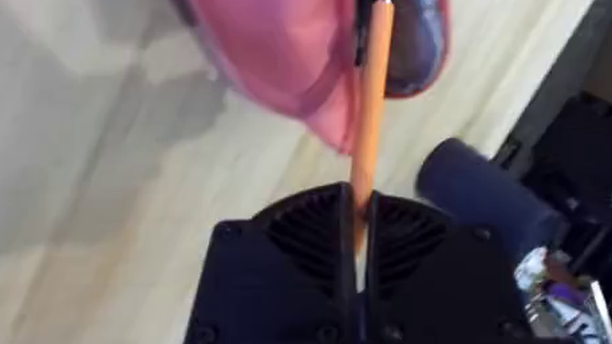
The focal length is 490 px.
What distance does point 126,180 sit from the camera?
0.294m

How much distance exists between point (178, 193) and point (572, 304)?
126.5cm

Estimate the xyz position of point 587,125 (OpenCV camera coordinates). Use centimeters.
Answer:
(163.0, -27.2, 269.4)

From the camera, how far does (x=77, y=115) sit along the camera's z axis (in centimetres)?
25.7

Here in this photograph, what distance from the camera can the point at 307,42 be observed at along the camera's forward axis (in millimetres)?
213

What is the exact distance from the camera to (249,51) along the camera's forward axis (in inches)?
9.11

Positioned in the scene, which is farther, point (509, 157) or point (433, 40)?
point (509, 157)

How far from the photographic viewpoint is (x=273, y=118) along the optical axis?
1.100 ft

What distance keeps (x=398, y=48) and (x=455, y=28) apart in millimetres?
169

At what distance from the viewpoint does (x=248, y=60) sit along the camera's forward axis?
23.7cm

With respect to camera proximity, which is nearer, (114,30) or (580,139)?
(114,30)

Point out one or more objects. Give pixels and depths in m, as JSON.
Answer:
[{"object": "salmon-pink fabric pouch", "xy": [276, 22], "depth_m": 0.211}, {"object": "thin orange stick pen", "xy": [370, 103], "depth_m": 0.181}]

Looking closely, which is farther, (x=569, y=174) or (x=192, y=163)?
(x=569, y=174)

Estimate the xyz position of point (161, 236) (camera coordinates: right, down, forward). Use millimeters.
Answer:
(-93, 42, 331)

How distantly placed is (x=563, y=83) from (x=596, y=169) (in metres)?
0.520

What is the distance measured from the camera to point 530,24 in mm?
468

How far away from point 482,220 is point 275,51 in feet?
1.000

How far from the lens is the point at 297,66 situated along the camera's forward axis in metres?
0.219
